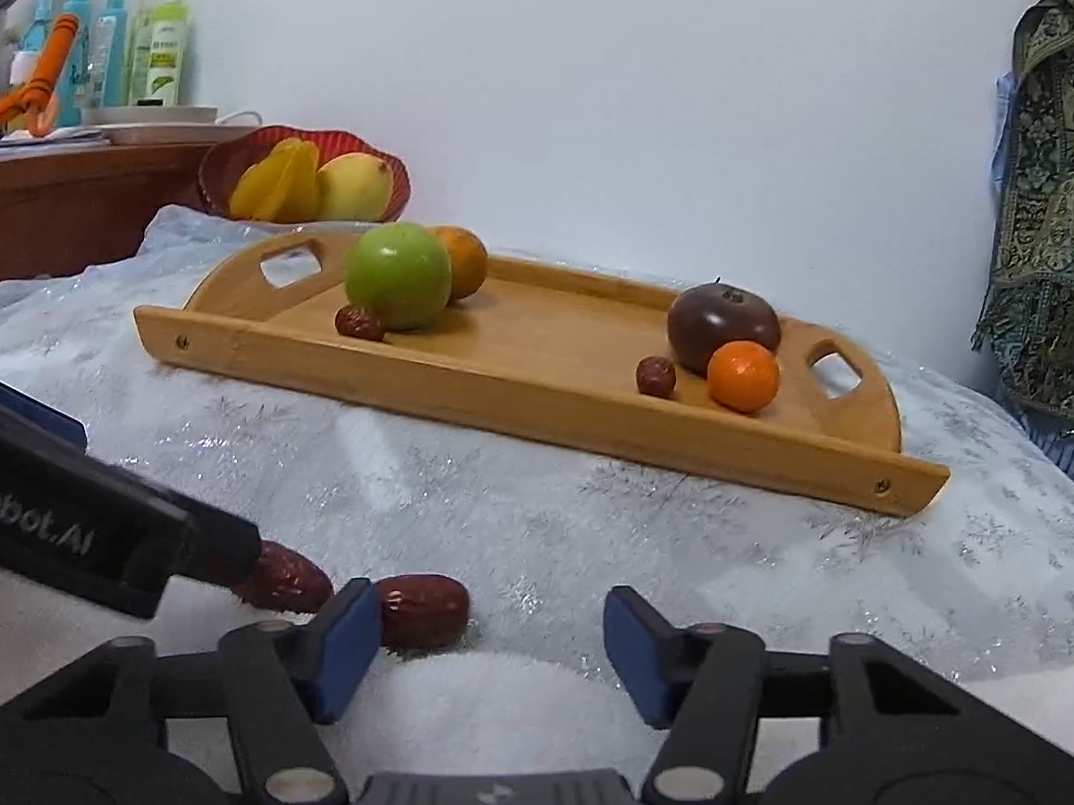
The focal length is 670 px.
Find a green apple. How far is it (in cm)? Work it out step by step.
Pixel: (398, 265)
Endpoints: (397, 222), (397, 330)
Size in the image = 330 - 222 = 108 px
Real size ≈ 5.8 cm
Distance from the camera = focal length * real size / size in the image = 670 * 5.8 / 108 = 36.0 cm
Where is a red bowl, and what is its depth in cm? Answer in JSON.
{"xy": [224, 164], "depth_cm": 60.7}
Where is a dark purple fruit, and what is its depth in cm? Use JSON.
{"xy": [711, 317], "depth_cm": 34.1}
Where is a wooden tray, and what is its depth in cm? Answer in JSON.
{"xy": [557, 321], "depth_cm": 41.7}
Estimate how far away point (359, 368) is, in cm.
27.7
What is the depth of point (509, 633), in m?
0.18
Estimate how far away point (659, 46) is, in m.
0.68
